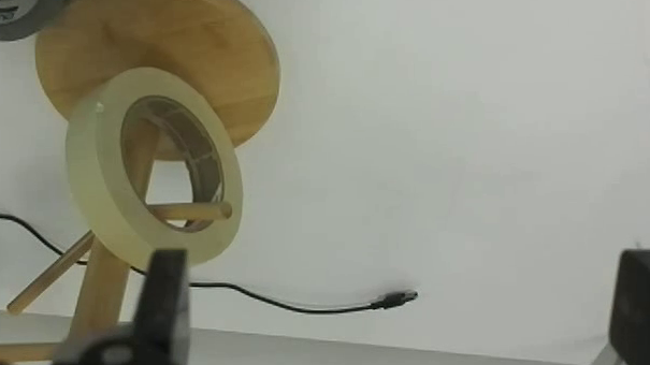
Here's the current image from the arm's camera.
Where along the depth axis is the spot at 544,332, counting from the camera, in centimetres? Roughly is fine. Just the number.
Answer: 74
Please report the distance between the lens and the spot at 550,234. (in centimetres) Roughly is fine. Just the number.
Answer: 63
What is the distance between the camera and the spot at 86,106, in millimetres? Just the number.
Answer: 410
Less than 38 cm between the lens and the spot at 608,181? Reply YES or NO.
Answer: NO
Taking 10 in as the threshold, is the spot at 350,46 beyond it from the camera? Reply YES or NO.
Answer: YES
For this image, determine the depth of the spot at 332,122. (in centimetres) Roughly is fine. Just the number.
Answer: 54
